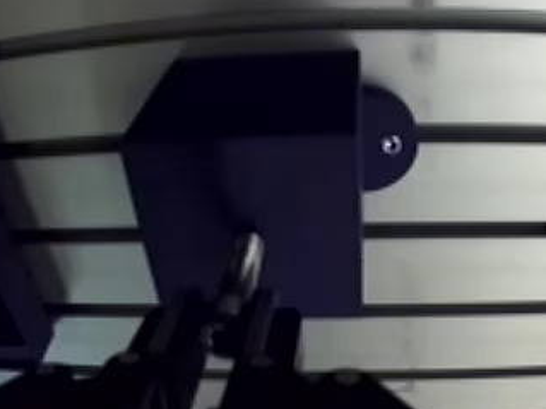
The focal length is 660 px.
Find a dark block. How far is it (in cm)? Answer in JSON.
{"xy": [240, 146], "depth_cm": 19.5}
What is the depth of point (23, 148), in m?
0.282
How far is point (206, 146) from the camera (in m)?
0.194
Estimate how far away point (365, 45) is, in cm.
24.5
